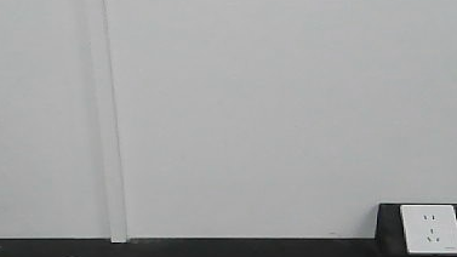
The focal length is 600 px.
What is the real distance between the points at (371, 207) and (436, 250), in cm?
12.5
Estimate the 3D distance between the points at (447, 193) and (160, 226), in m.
0.48
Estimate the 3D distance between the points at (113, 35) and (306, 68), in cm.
28.9
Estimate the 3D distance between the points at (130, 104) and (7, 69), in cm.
19.2
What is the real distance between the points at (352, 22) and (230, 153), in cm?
27.3
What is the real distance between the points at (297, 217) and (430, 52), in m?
0.34
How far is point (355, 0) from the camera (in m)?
0.85
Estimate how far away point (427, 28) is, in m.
0.88
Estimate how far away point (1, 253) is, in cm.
99.2
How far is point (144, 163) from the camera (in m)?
0.96
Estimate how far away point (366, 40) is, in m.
0.88
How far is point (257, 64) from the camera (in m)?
0.89
